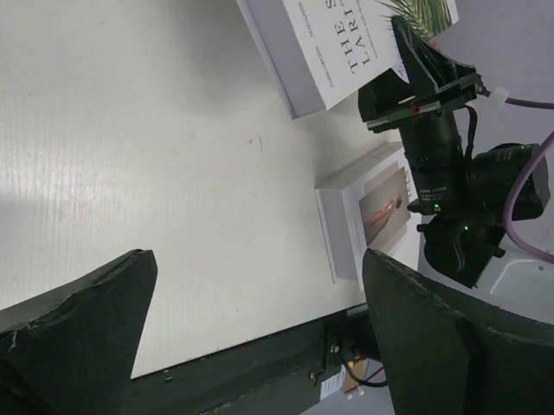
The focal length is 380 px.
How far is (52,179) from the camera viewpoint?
274 mm

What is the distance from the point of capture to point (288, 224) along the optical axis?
19.02 inches

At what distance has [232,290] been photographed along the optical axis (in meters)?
0.42

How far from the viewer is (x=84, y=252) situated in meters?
0.29

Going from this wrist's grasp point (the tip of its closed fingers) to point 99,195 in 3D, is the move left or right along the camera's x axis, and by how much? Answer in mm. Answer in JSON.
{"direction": "left", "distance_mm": 139}

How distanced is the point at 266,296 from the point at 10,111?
0.33 m

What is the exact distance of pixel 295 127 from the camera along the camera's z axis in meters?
0.48

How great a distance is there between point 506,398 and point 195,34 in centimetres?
38.2

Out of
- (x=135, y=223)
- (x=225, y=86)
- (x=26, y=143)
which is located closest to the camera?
(x=26, y=143)

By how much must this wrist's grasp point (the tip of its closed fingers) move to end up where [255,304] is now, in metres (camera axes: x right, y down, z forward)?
(-0.018, 0.097, 0.298)

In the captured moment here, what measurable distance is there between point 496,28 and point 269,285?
704mm

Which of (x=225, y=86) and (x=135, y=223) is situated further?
(x=225, y=86)

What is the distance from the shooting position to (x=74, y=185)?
28.5 cm

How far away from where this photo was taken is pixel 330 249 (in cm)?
54.7

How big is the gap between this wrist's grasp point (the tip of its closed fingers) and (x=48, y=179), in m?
0.21

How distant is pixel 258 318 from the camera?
1.484 ft

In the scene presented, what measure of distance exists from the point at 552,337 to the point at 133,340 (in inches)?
4.47

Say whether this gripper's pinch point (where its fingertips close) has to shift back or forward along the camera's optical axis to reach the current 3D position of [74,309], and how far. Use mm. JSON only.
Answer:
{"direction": "back", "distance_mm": 65}

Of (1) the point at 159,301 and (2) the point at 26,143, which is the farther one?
(1) the point at 159,301

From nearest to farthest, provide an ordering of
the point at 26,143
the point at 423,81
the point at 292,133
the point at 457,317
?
the point at 457,317
the point at 26,143
the point at 423,81
the point at 292,133

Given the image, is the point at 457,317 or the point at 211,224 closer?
the point at 457,317

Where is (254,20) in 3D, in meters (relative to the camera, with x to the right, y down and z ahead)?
(-0.017, -0.140, 0.278)

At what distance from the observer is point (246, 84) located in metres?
0.42

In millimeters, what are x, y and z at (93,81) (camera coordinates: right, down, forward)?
(-148, -101, 292)

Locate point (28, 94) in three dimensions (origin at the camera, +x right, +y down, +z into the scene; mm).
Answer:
(-179, -81, 258)

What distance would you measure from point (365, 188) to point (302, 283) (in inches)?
6.33

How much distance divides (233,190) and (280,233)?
3.77 inches
